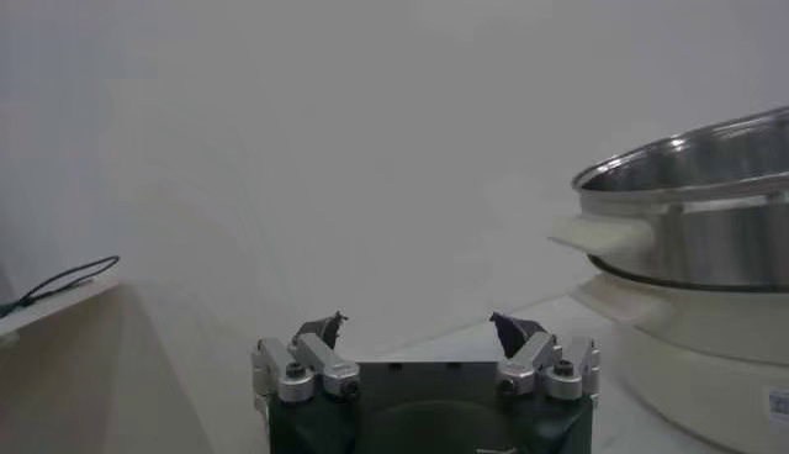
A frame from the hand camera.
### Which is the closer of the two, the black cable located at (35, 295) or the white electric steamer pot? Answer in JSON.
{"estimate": "white electric steamer pot"}

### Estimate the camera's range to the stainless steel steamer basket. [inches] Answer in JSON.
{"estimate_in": 10.4}

